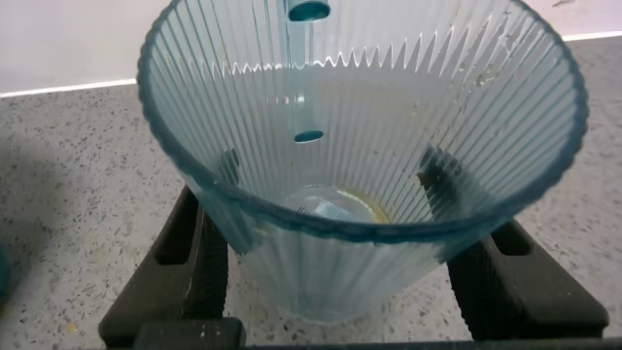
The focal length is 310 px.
### What's the distance from my viewpoint to the cup at pixel (360, 126)? Round it. Use a full sentence.
In this image, the depth of the cup at pixel (360, 126) is roughly 14 centimetres.

### Tell me if the spot at pixel (35, 86) is farther away than the spot at pixel (193, 329).
Yes.

### How much further from the lens than the spot at pixel (536, 151) is the spot at pixel (349, 104)? Round it. Use a full sentence.
The spot at pixel (349, 104) sits deeper in the scene than the spot at pixel (536, 151), by 6 centimetres.

### what is distance of the spot at pixel (535, 68) to the camera
Round it. Use a full sentence.
In this image, the depth of the spot at pixel (535, 68) is roughly 8 centimetres.

### Where along the depth axis is the spot at pixel (137, 138), counting from the camera? Round it. Use a full sentence.
The camera is separated from the spot at pixel (137, 138) by 25 centimetres.

### Find the distance between the spot at pixel (193, 329) and the cup at pixel (360, 126). Round it. Use a full sentence.
As the crow flies, the spot at pixel (193, 329) to the cup at pixel (360, 126) is 11 centimetres.

